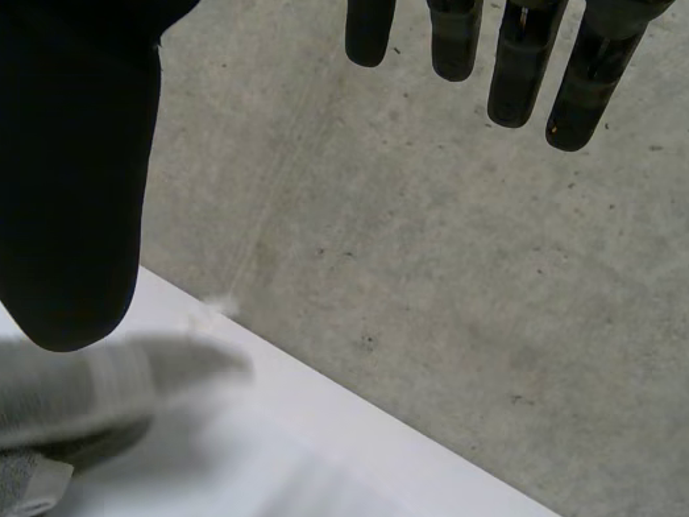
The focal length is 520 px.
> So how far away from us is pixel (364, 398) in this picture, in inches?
Approximately 27.9 in.
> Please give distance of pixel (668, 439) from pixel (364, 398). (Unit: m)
About 0.375 m, straight-line.
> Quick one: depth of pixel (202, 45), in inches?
The depth is 28.3 in.
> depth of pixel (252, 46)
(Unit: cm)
That's 69.7 cm.
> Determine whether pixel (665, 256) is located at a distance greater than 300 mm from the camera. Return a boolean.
True
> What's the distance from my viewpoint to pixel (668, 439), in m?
0.607 m from the camera.
